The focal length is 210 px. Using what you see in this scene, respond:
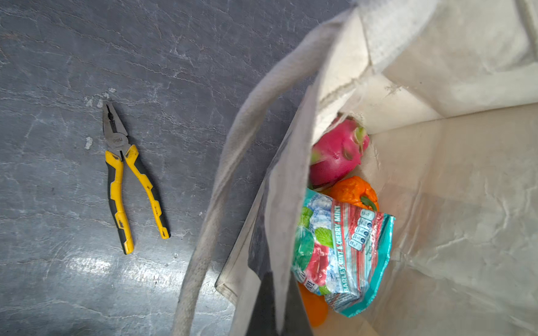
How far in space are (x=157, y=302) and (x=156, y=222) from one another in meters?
0.106

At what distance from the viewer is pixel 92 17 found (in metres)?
0.261

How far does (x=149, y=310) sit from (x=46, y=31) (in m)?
0.348

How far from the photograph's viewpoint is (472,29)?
98 mm

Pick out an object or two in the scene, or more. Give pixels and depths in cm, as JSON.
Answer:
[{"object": "teal snack packet", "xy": [342, 250], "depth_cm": 19.9}]

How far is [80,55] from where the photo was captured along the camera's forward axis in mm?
256

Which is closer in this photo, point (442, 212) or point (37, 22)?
point (442, 212)

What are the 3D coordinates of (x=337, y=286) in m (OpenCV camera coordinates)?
(0.070, 0.113, 0.207)

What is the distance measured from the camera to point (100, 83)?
0.264 meters

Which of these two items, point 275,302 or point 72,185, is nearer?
point 275,302

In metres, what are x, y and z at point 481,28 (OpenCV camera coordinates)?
(0.103, -0.063, 0.097)

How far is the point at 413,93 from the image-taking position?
0.183 metres

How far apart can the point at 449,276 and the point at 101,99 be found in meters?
0.430

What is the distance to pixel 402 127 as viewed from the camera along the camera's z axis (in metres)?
0.243

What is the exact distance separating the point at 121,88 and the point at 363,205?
32.9cm

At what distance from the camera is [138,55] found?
28.1 centimetres

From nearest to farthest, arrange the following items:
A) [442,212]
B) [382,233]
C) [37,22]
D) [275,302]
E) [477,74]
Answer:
[275,302]
[477,74]
[382,233]
[442,212]
[37,22]

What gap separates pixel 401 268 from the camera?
22.1 cm
